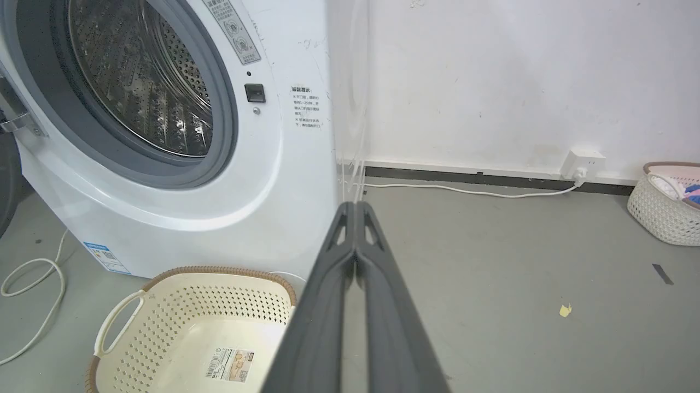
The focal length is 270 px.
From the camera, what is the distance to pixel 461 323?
57.3 cm

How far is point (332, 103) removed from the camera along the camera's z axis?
0.30m

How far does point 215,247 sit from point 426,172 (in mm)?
699

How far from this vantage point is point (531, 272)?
2.190ft

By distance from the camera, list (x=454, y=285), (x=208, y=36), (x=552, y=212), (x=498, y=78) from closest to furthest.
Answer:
(x=208, y=36), (x=454, y=285), (x=498, y=78), (x=552, y=212)

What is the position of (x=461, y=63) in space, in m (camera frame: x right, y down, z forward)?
(0.311, -0.353, 0.721)

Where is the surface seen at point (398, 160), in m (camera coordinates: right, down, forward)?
(0.177, -0.112, 0.924)

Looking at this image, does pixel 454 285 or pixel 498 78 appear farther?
pixel 498 78

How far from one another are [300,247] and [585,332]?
25.13 inches

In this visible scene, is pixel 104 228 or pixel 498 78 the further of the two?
pixel 498 78

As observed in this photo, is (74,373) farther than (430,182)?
No

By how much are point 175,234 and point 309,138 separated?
35.5 cm

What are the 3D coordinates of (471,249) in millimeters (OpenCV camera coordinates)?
(340, 159, 726)

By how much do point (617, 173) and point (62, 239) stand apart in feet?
5.77

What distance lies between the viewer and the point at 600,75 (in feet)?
2.26

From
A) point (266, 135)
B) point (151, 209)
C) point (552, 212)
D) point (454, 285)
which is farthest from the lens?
point (552, 212)

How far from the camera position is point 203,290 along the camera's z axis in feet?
1.77

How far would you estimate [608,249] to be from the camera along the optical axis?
0.71 metres

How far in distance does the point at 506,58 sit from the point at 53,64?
3.097 ft

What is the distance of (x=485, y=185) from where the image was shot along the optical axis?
3.029ft

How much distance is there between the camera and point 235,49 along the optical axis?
29.5 centimetres

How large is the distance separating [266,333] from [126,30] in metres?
0.67

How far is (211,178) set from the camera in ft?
1.39
